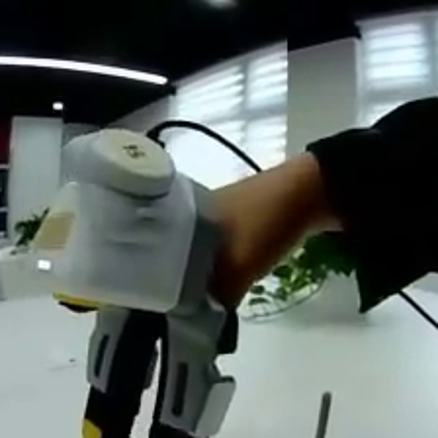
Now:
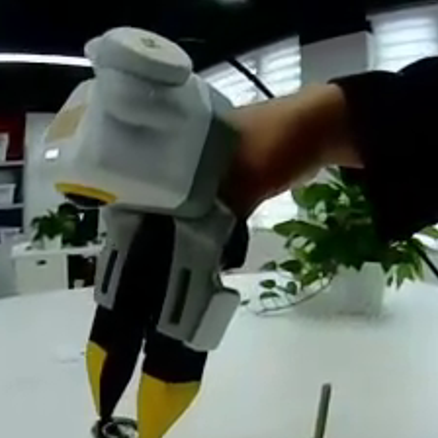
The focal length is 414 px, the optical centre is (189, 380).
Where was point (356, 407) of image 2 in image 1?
[352, 413]
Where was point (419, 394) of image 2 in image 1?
[413, 400]
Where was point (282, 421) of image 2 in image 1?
[280, 430]
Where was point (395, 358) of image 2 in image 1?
[387, 365]
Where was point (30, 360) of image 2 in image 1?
[17, 367]
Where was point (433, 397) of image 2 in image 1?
[427, 404]
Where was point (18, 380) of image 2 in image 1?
[6, 388]
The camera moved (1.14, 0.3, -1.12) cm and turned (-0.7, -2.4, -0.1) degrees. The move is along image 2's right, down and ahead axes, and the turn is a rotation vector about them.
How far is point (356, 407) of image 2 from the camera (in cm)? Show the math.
Match in image 1: (352, 413)
Lens distortion: too large to triangulate
Depth by eye ~ 43.5 cm
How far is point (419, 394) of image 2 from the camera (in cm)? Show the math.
Match in image 1: (413, 400)
Lens distortion: too large to triangulate
Depth by eye ~ 47.7 cm
